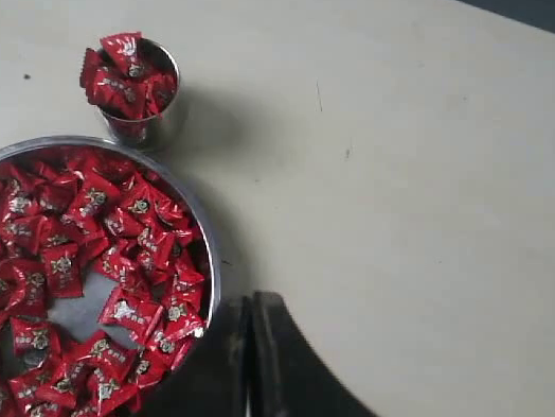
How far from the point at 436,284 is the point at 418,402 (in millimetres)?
92

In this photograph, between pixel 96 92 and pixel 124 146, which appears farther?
pixel 124 146

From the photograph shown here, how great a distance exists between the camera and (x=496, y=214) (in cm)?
45.3

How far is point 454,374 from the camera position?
0.424 m

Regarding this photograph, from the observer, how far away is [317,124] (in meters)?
0.454

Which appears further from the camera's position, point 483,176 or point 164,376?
point 483,176

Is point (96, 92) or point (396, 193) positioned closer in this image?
point (96, 92)

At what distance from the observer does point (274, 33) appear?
46.6cm

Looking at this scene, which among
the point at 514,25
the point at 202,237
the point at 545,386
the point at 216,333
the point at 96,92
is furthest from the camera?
the point at 514,25

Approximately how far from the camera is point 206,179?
0.434 m

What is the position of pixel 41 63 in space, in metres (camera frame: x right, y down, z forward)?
(-0.203, -0.125, 0.440)

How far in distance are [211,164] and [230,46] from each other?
111 mm

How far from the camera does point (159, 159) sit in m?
0.433

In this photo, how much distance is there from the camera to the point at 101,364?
0.380m

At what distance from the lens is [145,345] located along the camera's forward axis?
393mm

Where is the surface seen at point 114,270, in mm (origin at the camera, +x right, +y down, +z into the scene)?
(-122, 46, 389)

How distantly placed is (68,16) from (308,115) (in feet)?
0.751

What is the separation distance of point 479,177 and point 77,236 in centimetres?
33.5

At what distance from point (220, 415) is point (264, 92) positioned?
405 millimetres

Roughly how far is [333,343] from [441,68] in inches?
10.22

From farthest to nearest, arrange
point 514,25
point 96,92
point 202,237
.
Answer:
point 514,25 > point 202,237 > point 96,92

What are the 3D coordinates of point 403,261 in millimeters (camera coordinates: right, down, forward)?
(103, 43, 438)

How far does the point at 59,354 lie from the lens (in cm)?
38.9
